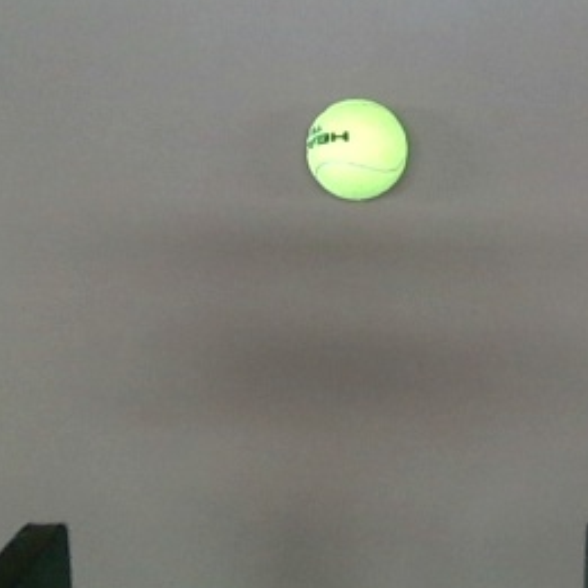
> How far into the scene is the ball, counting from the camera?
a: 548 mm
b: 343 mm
a
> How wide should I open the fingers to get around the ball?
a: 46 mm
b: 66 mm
b
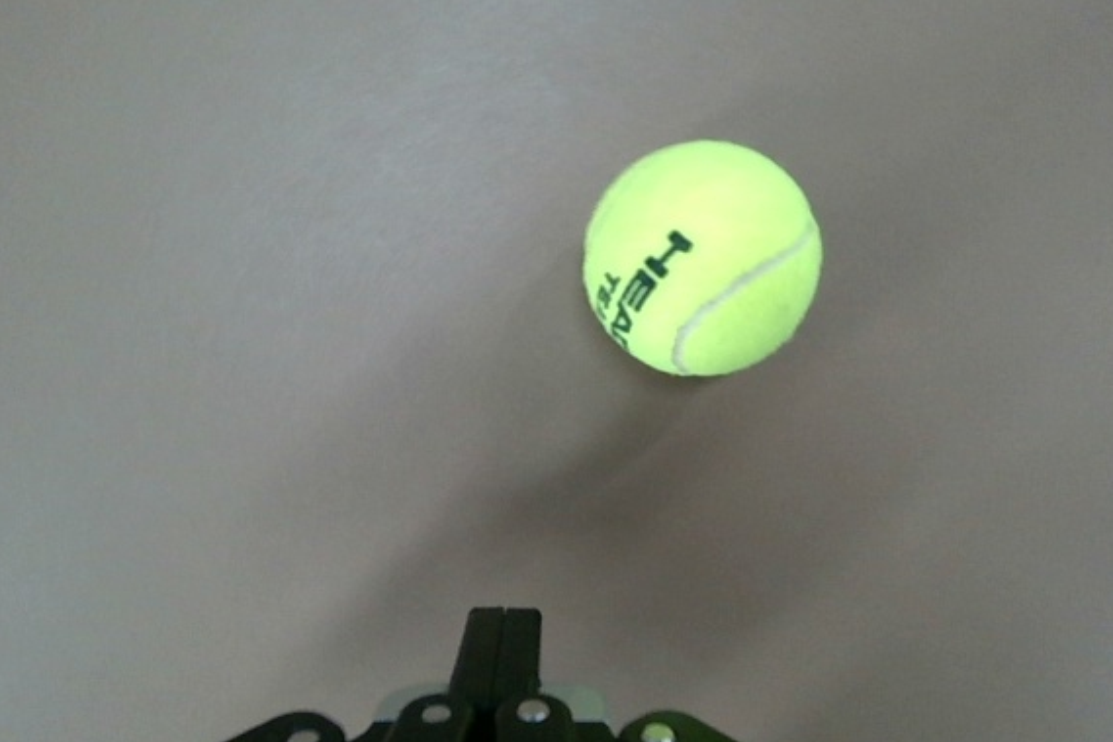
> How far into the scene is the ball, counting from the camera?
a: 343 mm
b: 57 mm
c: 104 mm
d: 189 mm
d
